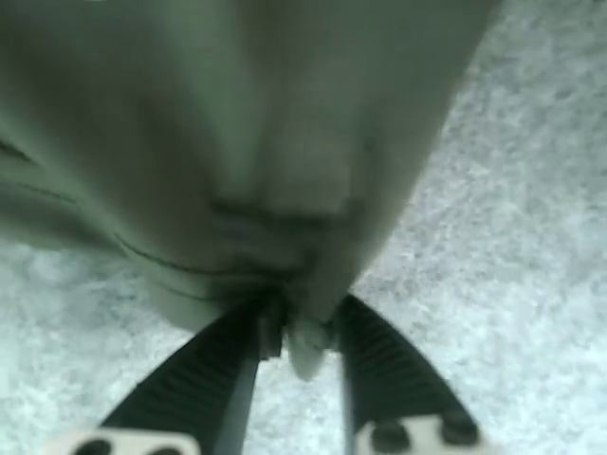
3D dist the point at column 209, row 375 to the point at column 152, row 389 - 1.2cm
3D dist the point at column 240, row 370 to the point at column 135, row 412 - 2.4cm
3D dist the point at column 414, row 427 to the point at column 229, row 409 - 3.7cm
